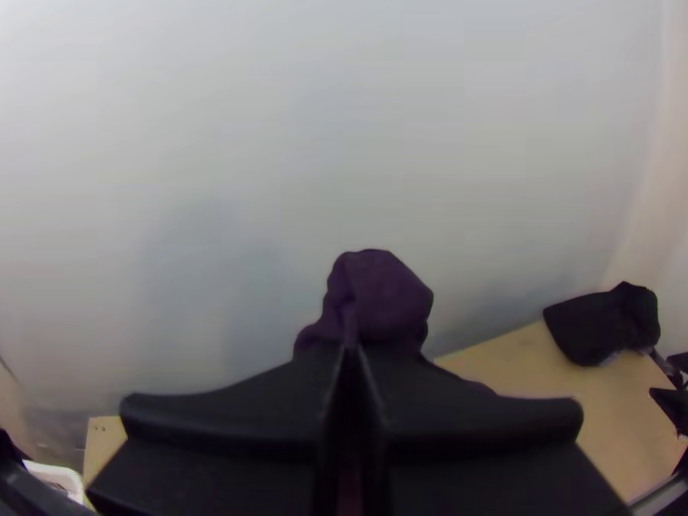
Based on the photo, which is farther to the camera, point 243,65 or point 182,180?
point 182,180

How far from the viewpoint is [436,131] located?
1.571 ft

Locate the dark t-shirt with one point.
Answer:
[376,296]

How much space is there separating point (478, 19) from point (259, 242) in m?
0.503

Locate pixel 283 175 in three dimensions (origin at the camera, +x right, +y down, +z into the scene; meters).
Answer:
(-0.087, -0.118, 0.457)

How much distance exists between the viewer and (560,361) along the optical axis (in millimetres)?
550

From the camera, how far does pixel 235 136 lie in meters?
0.408

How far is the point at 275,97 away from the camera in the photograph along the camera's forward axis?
15.58 inches

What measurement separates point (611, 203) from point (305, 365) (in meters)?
1.019

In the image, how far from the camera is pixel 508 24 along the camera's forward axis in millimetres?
397

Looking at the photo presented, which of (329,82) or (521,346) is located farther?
(521,346)

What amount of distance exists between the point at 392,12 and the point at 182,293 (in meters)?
0.546

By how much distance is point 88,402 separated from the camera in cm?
58.1

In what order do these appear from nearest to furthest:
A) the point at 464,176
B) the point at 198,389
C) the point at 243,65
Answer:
the point at 243,65
the point at 464,176
the point at 198,389

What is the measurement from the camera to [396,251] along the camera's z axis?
0.583 metres

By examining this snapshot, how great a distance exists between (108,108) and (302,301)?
45.4 cm

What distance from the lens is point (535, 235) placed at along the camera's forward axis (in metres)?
0.672

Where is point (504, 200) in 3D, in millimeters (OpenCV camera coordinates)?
(315, -115, 590)
